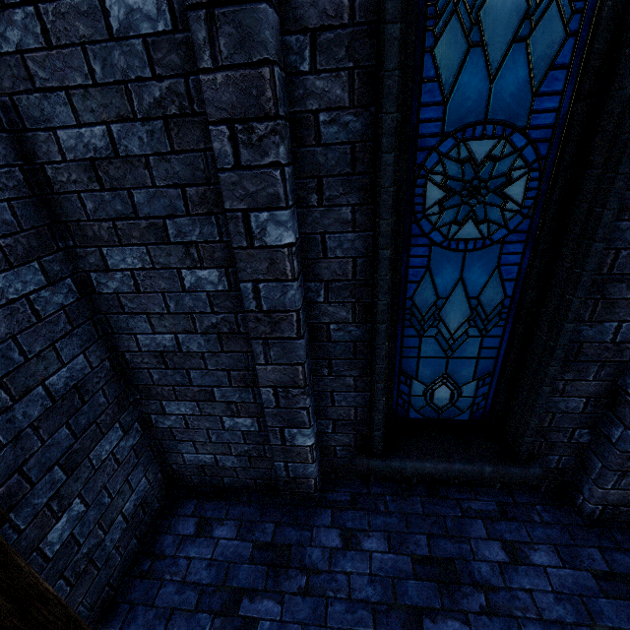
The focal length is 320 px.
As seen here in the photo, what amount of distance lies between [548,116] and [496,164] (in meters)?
0.37

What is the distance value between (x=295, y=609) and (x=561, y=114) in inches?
164

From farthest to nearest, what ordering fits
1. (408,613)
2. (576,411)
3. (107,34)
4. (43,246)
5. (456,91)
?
(576,411), (408,613), (43,246), (456,91), (107,34)

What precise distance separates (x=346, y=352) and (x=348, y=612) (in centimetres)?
212

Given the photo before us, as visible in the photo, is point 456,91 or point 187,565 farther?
point 187,565

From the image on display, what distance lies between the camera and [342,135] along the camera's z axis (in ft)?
6.53

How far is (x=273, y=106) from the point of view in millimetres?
1726

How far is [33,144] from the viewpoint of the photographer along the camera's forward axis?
6.63 ft

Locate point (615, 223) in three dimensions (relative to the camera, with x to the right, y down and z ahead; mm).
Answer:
(1967, -596, 2061)

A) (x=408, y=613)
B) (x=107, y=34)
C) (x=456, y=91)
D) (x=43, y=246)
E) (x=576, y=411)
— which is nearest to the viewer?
(x=107, y=34)

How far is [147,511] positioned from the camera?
126 inches

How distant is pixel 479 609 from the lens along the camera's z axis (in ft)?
8.37

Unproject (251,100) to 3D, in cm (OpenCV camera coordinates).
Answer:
(-35, -117, 172)

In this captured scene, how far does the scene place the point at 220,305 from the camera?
2.45 metres

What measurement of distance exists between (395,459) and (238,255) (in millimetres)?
2505

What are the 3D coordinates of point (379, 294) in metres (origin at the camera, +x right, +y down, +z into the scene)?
(0.48, -0.15, 2.35)

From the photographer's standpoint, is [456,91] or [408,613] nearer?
[456,91]

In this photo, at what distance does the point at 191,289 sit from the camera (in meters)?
2.41

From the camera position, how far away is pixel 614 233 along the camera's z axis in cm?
209

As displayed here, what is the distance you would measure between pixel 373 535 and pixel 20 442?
3.00 metres

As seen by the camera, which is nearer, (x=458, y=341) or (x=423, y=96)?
(x=423, y=96)

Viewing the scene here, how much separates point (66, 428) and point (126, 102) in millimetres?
2260

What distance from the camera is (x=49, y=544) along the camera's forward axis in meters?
2.19
